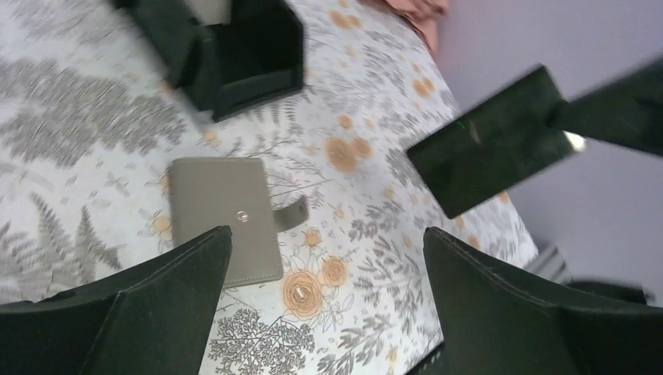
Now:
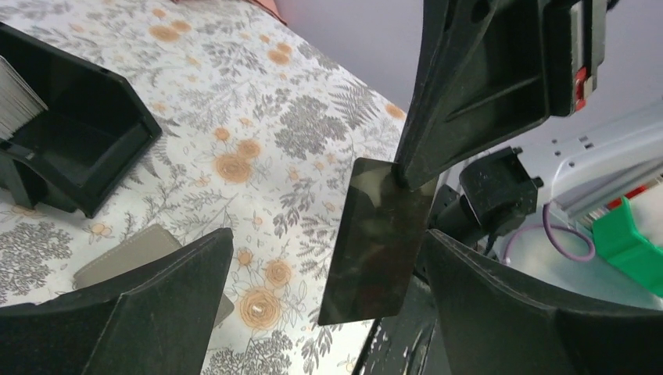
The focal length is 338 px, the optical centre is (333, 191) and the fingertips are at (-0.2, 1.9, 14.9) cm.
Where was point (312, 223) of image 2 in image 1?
[385, 247]
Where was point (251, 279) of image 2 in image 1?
[308, 261]
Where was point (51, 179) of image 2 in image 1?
[208, 68]
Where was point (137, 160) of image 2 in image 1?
[268, 100]
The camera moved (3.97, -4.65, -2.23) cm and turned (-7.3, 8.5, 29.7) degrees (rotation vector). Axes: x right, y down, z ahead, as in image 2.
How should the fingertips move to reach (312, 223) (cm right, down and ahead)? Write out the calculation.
In image 1: (385, 247)
Lens distortion: small
Without the rotation = (385, 247) rotated by (7.3, -8.5, -29.7) degrees = (346, 185)
Parallax in y = 185 − 223 = -38 px
Pixels from centre = 185 − 191 = -6 px
Depth = (focal length × move down − pixels from centre × move ahead) ÷ parallax = (338 × (-4.65) − (-6) × (-2.23)) ÷ (-38) = (-1571.7 − 13.38) ÷ (-38) = -1585.08 ÷ (-38) = 41.7 cm
Right of the camera = (x − centre x) × depth ÷ focal length = (312 − 333) × 41.7 ÷ 338 = -2.6 cm
Down from the camera = (y − centre y) × depth ÷ focal length = (223 − 191) × 41.7 ÷ 338 = 3.9 cm
From the fingertips = (right, down, depth) − fingertips = (-2.6, 3.9, 41.7) − (-0.2, 1.9, 14.9) = (-2.4, 2.0, 26.8) cm
Between the fingers? no
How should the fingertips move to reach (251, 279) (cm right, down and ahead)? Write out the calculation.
In image 1: (308, 261)
Lens distortion: small
Without the rotation = (308, 261) rotated by (7.3, -8.5, -29.7) degrees = (287, 235)
Parallax in y = 235 − 279 = -44 px
Pixels from centre = 235 − 191 = 44 px
Depth = (focal length × move down − pixels from centre × move ahead) ÷ parallax = (338 × (-4.65) − 44 × (-2.23)) ÷ (-44) = (-1571.7 − (-98.12)) ÷ (-44) = -1473.58 ÷ (-44) = 33.5 cm
Right of the camera = (x − centre x) × depth ÷ focal length = (251 − 333) × 33.5 ÷ 338 = -8.1 cm
Down from the camera = (y − centre y) × depth ÷ focal length = (279 − 191) × 33.5 ÷ 338 = 8.7 cm
From the fingertips = (right, down, depth) − fingertips = (-8.1, 8.7, 33.5) − (-0.2, 1.9, 14.9) = (-7.9, 6.8, 18.6) cm
Between the fingers? no
